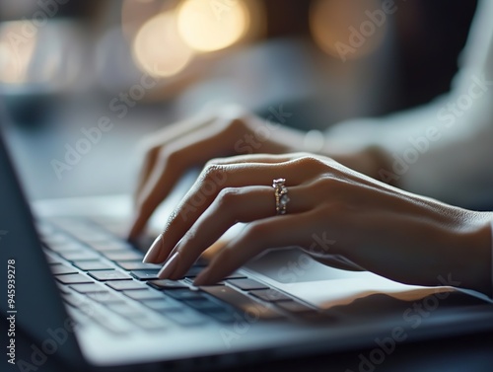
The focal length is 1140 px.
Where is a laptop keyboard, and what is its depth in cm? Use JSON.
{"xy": [139, 289], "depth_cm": 50.3}
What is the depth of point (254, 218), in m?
0.523
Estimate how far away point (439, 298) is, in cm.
50.5
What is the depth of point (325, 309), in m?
0.480
